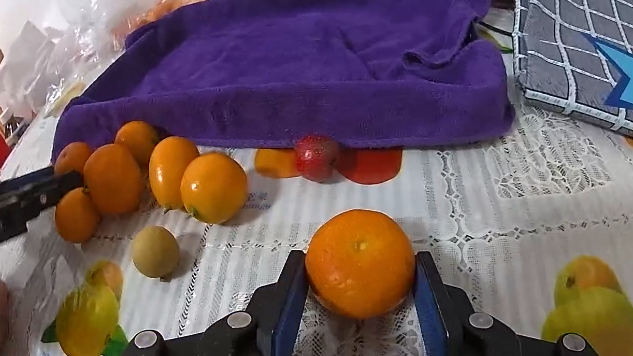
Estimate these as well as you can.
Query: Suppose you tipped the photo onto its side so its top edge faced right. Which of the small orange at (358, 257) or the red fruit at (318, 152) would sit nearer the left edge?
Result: the small orange
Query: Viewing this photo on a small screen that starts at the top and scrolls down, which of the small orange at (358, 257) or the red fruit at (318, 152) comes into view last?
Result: the small orange
